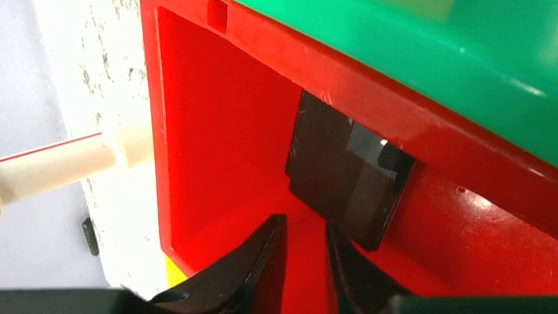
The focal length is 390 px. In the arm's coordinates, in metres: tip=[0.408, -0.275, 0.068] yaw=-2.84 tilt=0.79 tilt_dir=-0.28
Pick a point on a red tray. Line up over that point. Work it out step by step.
Red tray: pixel (490, 221)
Spot straight below the gripper: (354, 196)
Error right in the picture: about 0.055 m
Error up in the picture: about 0.004 m
Picture right, in the arm's axes = (cos(yaw), sin(yaw)) = (cos(-2.84), sin(-2.84)) = (-0.955, -0.297)
Picture up, in the arm's axes = (-sin(yaw), cos(yaw)) = (0.297, -0.955)
Move = error right * picture right + error up * picture up = 0.055 * (-0.955, -0.297) + 0.004 * (0.297, -0.955) = (-0.051, -0.020) m
New position = tip + move = (0.408, -0.275) + (-0.051, -0.020) = (0.357, -0.295) m
Distance to move = sqrt((-0.051)^2 + (-0.020)^2) = 0.055 m
Already lined up (within 0.02 m)? 0.055 >= 0.02, so no
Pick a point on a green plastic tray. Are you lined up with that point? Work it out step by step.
Green plastic tray: pixel (515, 38)
Spot straight below the gripper: (354, 196)
Error right in the picture: about 0.067 m
Error up in the picture: about 0.078 m
Picture right, in the arm's axes = (cos(yaw), sin(yaw)) = (cos(-2.84), sin(-2.84)) = (-0.955, -0.297)
Picture up, in the arm's axes = (-sin(yaw), cos(yaw)) = (0.297, -0.955)
Move = error right * picture right + error up * picture up = 0.067 * (-0.955, -0.297) + 0.078 * (0.297, -0.955) = (-0.041, -0.094) m
New position = tip + move = (0.408, -0.275) + (-0.041, -0.094) = (0.367, -0.369) m
Distance to move = sqrt((-0.041)^2 + (-0.094)^2) = 0.103 m
Lined up (within 0.02 m)? 0.103 >= 0.02, so no
